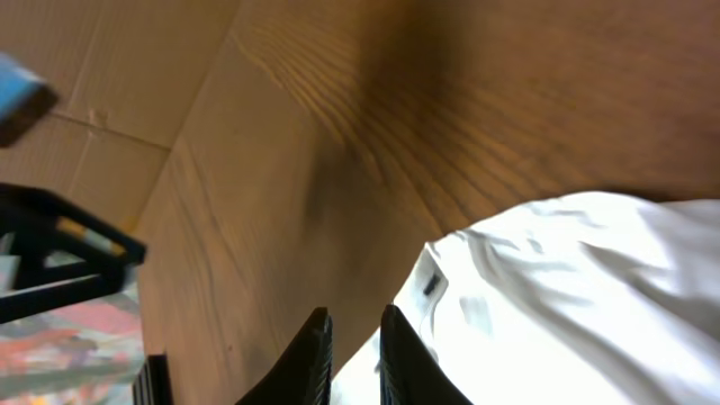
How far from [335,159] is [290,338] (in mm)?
161

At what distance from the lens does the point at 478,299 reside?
19.5cm

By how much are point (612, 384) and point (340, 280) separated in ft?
0.606

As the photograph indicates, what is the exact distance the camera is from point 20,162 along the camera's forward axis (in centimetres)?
60.7

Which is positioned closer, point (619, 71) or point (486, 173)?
point (619, 71)

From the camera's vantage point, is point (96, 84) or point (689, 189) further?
point (96, 84)

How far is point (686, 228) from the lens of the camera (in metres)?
0.149

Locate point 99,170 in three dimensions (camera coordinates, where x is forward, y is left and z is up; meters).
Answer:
(0.671, 0.477, 0.057)

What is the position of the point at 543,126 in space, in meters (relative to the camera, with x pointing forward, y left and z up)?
(0.202, -0.104, 0.041)

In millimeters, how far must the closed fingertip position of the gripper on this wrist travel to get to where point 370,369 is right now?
162

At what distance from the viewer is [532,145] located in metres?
0.204

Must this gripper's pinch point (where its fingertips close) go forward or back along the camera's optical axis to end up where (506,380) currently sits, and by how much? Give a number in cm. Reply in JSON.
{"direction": "forward", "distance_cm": 7.8}

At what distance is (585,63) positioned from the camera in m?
0.194

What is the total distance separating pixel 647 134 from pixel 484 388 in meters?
0.143

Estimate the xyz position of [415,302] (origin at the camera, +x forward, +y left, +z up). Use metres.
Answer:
(0.226, -0.037, -0.063)

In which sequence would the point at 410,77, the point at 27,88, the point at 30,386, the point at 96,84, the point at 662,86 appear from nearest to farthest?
1. the point at 662,86
2. the point at 27,88
3. the point at 410,77
4. the point at 96,84
5. the point at 30,386

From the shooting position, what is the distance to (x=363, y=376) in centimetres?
24.1

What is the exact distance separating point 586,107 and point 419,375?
0.609 ft

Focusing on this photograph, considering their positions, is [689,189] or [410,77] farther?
[410,77]

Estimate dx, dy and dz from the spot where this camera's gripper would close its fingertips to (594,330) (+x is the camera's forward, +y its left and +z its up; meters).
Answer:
(0.063, -0.104, -0.021)

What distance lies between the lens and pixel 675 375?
0.134m

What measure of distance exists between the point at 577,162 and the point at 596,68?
0.052 m

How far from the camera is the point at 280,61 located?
46.0 cm

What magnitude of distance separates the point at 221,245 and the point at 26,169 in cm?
44.0

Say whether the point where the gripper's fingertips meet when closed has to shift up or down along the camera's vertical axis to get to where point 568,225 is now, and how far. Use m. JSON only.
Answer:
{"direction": "up", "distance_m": 0.023}

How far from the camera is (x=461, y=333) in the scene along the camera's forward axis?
196 mm

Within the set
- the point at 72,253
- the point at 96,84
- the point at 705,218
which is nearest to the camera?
the point at 705,218
